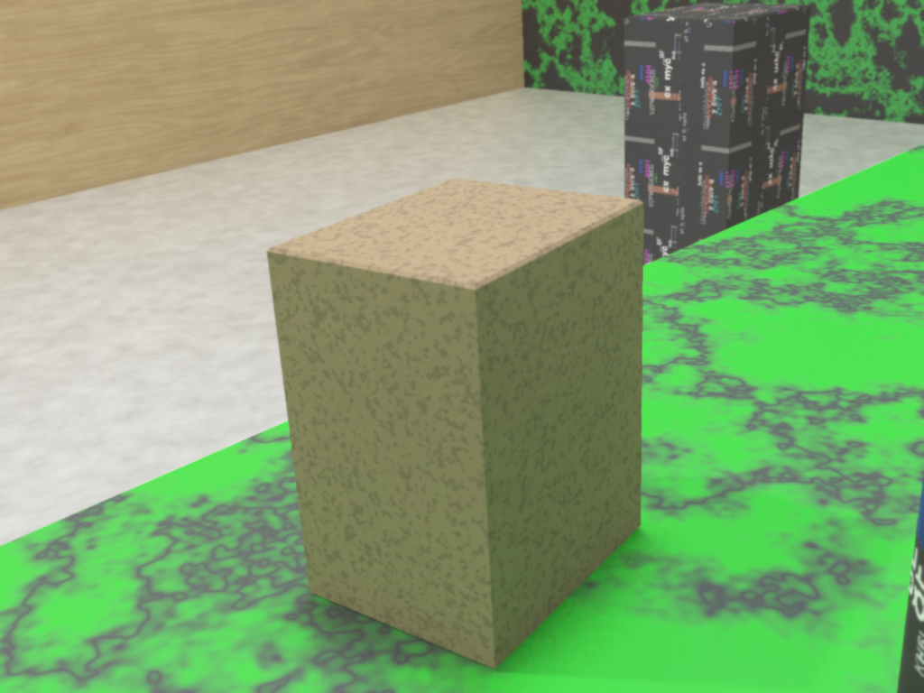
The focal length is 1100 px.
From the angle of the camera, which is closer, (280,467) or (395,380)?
(395,380)

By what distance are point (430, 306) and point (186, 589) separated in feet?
0.363

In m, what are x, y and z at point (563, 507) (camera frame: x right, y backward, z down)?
(0.023, -0.250, 0.037)

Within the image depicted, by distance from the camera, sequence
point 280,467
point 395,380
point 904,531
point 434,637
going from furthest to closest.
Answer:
point 280,467 → point 904,531 → point 434,637 → point 395,380

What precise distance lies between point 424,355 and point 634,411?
0.075m

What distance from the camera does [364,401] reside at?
233 millimetres

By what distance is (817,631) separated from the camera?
24.4 centimetres

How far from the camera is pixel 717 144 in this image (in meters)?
1.765

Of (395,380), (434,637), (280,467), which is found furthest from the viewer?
(280,467)

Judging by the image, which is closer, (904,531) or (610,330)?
(610,330)

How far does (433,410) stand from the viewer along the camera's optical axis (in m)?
0.221

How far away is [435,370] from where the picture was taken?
21.7 cm

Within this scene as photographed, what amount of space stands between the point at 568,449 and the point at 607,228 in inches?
1.97

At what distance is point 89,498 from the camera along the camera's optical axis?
1.634 metres

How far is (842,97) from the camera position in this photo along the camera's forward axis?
153.85 inches

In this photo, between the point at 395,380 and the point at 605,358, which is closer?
the point at 395,380

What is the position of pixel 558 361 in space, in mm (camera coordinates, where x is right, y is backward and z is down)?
(21, -235, 3)

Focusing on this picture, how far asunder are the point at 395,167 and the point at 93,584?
3.357 metres

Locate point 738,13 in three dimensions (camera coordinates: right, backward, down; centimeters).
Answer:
(44.7, -177.3, -53.9)

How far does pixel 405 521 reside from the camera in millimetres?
238

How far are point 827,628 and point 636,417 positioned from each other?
66 mm

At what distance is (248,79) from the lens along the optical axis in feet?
12.642

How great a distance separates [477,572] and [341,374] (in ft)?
0.167
